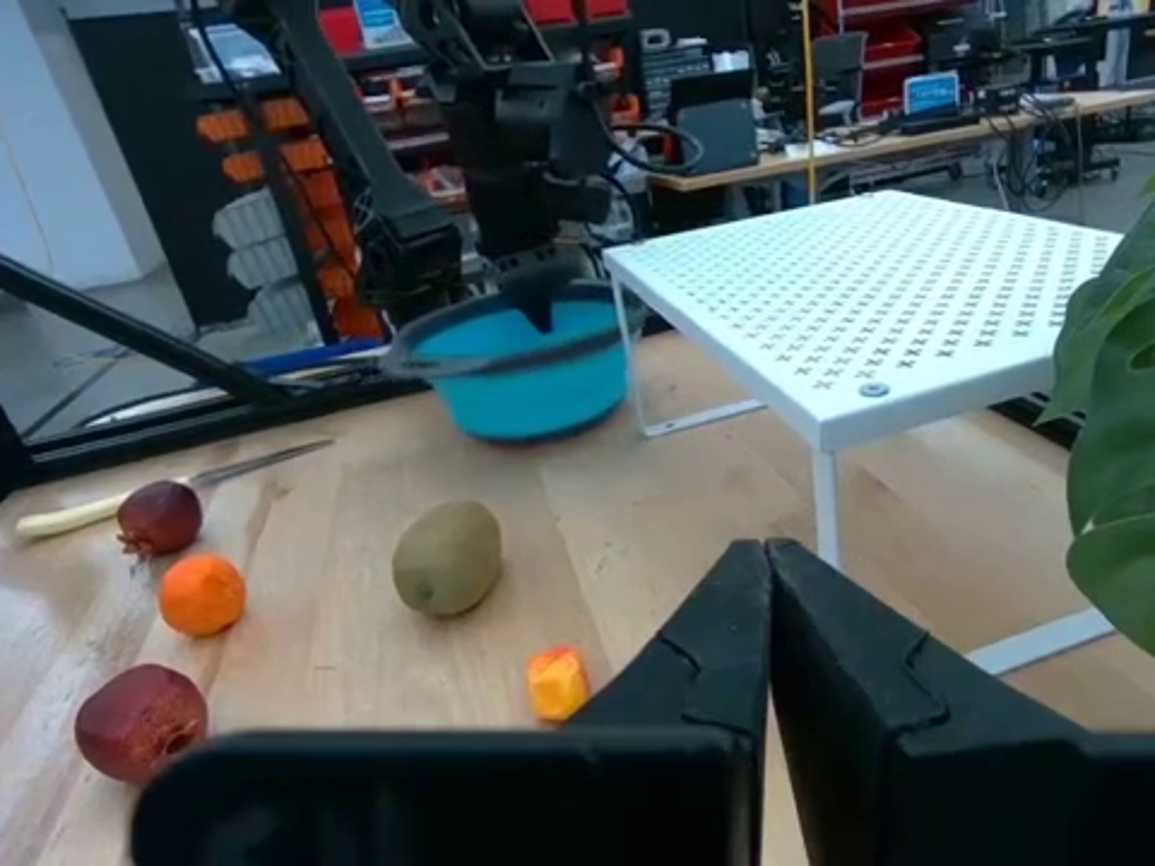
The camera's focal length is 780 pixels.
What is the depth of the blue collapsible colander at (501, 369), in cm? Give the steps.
Physical span ≈ 14.0 cm
Endpoints: (430, 381), (622, 350)
Span in the image = √((622 − 430)² + (381 − 350)²) = 194 px
Depth = focal length × physical span ÷ span in the image = 780 × 14.0 ÷ 194 = 56.3 cm
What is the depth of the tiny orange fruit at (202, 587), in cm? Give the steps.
Physical span ≈ 4.2 cm
Endpoints: (202, 556), (202, 636)
Span in the image = 636 − 556 = 80 px
Depth = focal length × physical span ÷ span in the image = 780 × 4.2 ÷ 80 = 41.0 cm
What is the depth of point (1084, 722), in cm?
28.7
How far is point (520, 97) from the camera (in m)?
0.53
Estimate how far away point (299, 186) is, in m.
2.47
